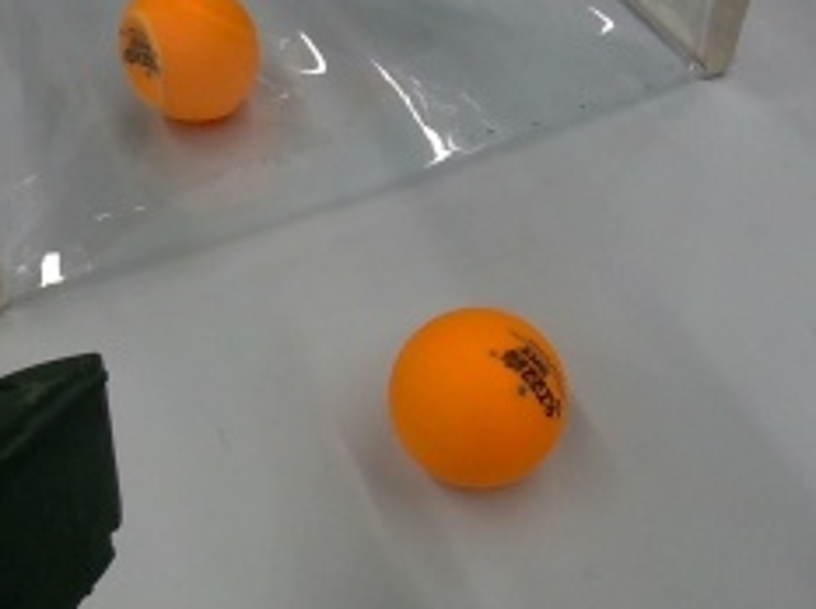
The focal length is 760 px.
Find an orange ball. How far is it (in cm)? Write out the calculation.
Location: (478, 393)
Edge pixels: (478, 309), (478, 488)
Span in the image = 488 - 309 = 179 px
Real span ≈ 3.8 cm
Distance from the camera = focal length · real span / span in the image = 760 · 3.8 / 179 = 16.1 cm
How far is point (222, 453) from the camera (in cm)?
18.0
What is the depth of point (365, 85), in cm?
24.8
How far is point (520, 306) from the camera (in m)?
0.21
